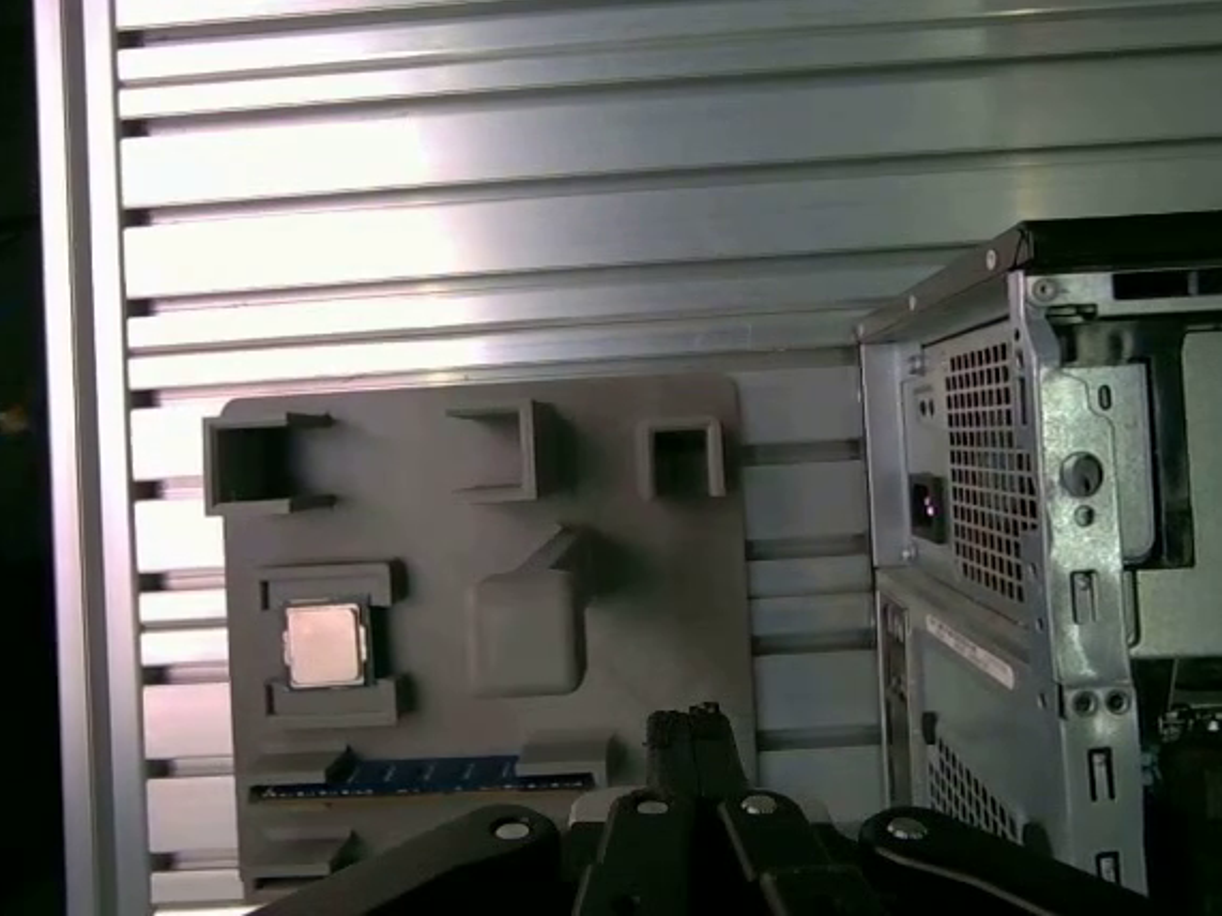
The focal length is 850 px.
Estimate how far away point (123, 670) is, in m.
0.36
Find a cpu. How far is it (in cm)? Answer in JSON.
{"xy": [324, 645], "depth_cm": 34.1}
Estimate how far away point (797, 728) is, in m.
0.35
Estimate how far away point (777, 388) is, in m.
0.36
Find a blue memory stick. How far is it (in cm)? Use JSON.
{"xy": [437, 771], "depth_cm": 33.9}
